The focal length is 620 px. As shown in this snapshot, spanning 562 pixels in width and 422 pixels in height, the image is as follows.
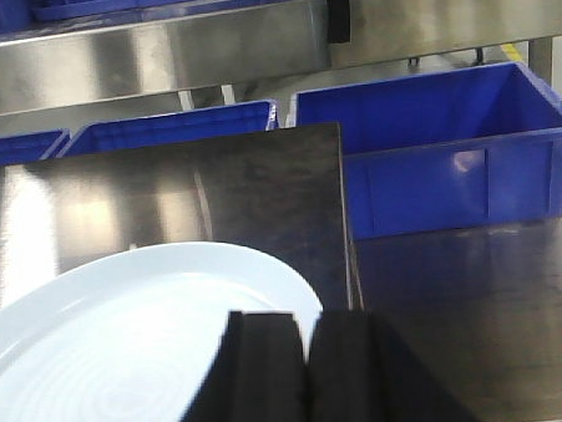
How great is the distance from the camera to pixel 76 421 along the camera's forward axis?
0.281m

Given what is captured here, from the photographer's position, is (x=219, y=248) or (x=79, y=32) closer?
(x=219, y=248)

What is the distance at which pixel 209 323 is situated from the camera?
32.0cm

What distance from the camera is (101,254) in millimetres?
412

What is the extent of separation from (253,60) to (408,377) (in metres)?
0.444

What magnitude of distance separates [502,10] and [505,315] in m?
0.543

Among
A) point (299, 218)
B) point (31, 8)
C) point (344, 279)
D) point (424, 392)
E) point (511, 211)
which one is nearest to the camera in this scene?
point (424, 392)

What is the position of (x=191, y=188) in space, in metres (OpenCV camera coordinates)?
(-0.067, -0.017, 0.469)

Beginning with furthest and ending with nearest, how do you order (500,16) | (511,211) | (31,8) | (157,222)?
(511,211) > (31,8) > (500,16) > (157,222)

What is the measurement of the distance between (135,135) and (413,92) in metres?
0.569

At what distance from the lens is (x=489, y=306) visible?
915 mm

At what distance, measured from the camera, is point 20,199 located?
50.7 cm

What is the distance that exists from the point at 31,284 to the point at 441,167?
2.519 ft

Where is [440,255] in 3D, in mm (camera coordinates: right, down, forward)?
(271, 76, 1049)

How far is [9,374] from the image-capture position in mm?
318

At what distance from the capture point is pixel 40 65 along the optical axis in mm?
521

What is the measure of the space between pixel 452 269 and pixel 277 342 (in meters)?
0.952

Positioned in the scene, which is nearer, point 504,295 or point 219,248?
point 219,248

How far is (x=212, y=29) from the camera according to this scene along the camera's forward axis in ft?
1.633

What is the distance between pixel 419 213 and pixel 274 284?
0.810m

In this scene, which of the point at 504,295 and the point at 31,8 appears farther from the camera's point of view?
the point at 504,295

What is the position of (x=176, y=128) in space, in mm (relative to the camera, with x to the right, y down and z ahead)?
(-215, -170, 1288)

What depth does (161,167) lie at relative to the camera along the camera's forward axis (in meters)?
0.512
